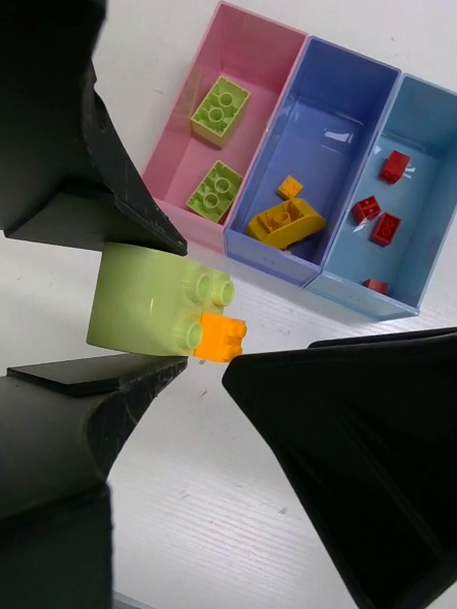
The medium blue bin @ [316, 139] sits 36.8 cm from the camera.
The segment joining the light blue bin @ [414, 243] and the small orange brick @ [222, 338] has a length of 26.5 cm.
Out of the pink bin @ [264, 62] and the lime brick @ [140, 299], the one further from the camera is the pink bin.
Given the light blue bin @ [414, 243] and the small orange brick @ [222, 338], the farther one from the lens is the light blue bin.
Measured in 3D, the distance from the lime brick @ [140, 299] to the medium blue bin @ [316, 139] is 30.9 cm.
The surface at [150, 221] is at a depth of 10.5 cm.
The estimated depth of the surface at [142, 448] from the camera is 34.1 cm.
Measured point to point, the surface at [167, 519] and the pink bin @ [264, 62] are 39.6 cm apart.
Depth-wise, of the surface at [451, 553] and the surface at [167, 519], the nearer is the surface at [451, 553].
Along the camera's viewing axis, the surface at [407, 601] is 8.2 cm out.
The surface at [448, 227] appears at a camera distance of 29.1 cm.
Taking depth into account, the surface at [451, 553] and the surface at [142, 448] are 29.6 cm apart.
